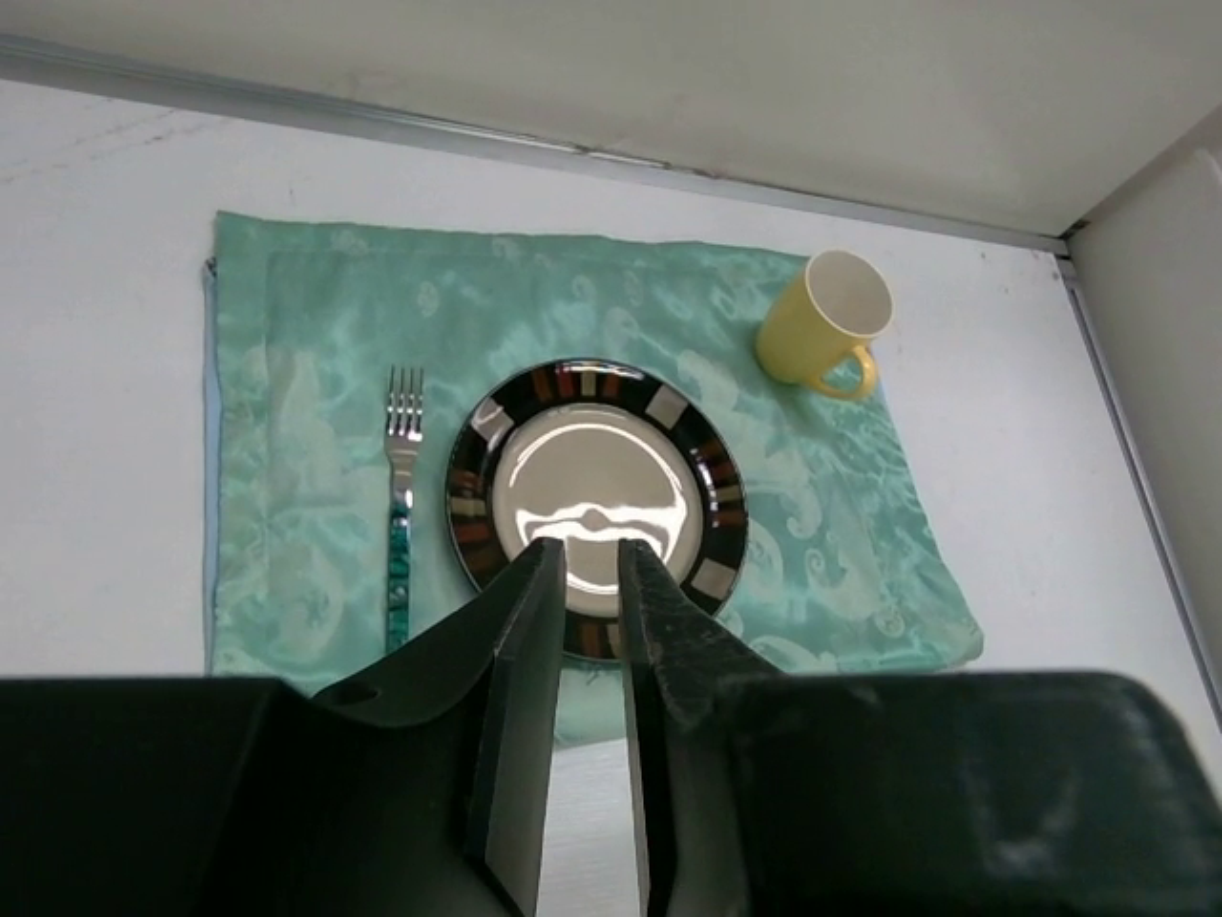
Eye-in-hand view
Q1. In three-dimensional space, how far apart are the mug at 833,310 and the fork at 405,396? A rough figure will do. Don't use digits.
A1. Thirty-five centimetres

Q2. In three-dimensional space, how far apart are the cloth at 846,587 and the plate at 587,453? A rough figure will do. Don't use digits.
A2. Twenty-three centimetres

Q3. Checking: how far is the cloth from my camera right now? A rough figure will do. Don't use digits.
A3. Fifty-nine centimetres

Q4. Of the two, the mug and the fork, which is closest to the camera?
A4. The fork

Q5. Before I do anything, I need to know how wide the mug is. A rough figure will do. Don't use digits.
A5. Eight centimetres

